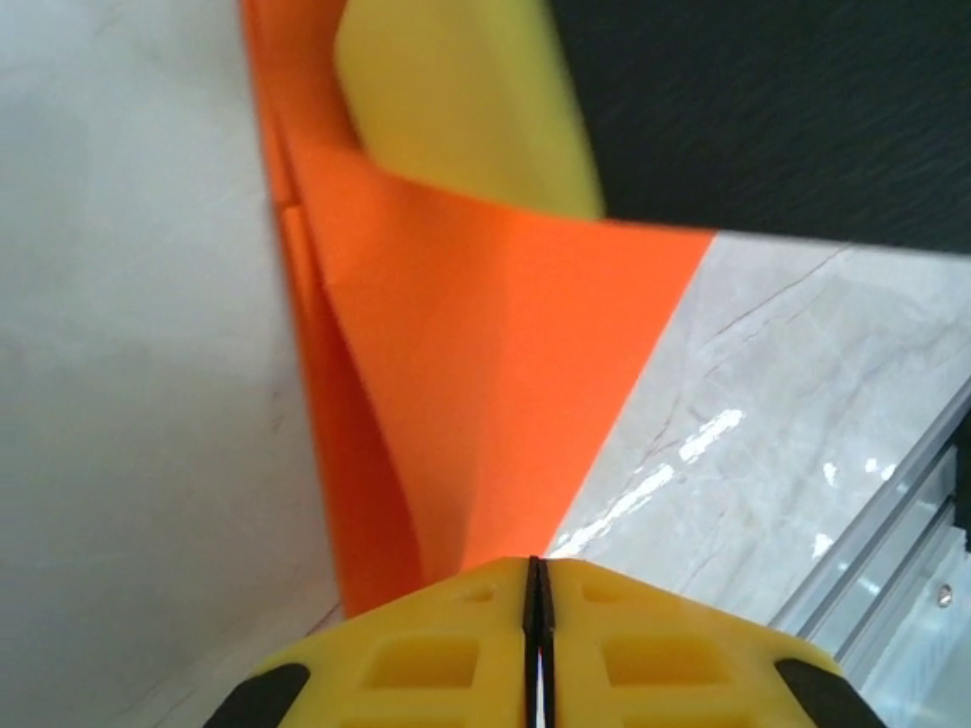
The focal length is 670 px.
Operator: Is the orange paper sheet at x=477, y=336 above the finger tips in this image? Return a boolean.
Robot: True.
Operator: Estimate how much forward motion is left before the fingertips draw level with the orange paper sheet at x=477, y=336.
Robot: Approx. 26 millimetres.
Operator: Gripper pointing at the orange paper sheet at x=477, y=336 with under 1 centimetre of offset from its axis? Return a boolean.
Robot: False
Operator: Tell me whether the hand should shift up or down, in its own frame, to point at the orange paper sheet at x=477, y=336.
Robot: Up.
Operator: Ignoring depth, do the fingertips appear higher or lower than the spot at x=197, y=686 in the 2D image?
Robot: Higher.
